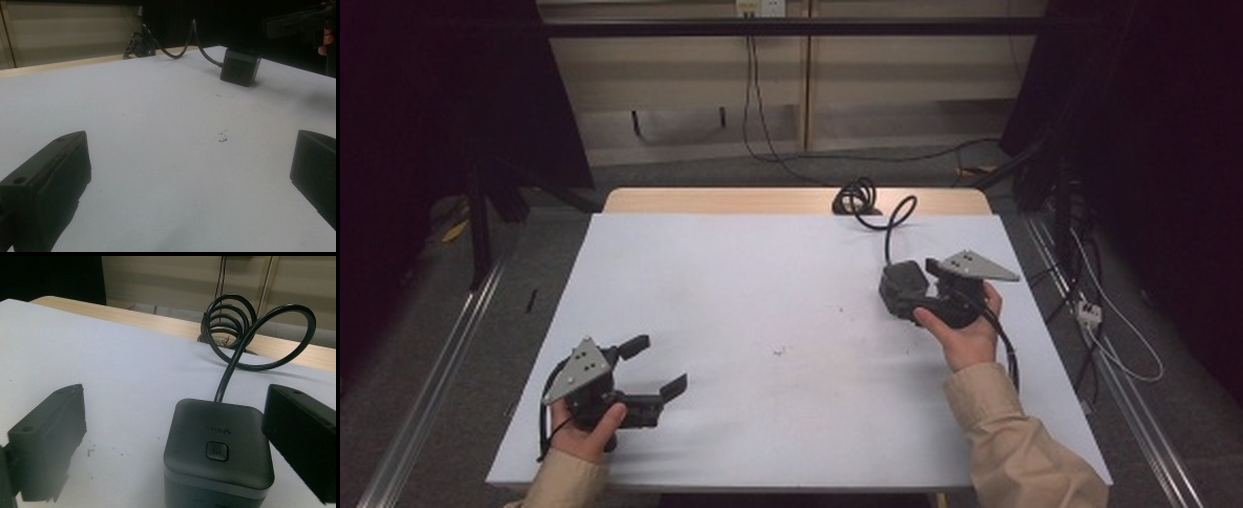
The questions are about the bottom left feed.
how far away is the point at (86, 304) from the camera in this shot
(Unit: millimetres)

534 mm

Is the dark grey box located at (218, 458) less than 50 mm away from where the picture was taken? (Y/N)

N

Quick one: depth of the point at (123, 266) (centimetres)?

151.7 cm

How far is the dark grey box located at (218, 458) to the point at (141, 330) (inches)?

11.4 in

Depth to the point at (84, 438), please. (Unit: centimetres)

20.9 cm

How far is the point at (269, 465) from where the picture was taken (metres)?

0.127 m

